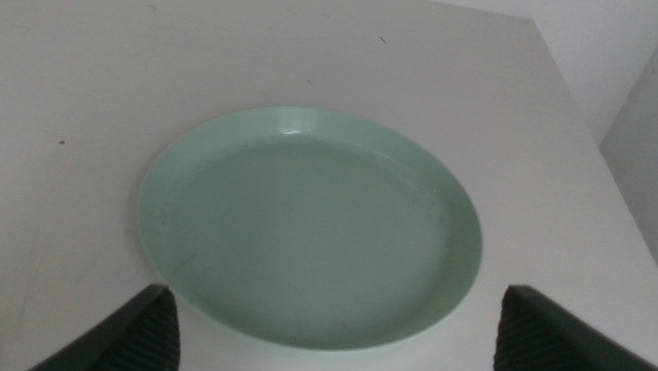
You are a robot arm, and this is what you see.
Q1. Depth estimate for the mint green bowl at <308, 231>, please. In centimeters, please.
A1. About 31.0 cm.

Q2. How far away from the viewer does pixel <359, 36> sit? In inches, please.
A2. About 19.9 in.

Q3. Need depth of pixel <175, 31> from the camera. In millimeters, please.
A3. About 454 mm.

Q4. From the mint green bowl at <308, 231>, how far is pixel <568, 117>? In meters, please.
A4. About 0.274 m.

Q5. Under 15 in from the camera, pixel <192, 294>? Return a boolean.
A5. True

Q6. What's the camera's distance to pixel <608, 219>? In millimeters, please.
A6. About 367 mm.

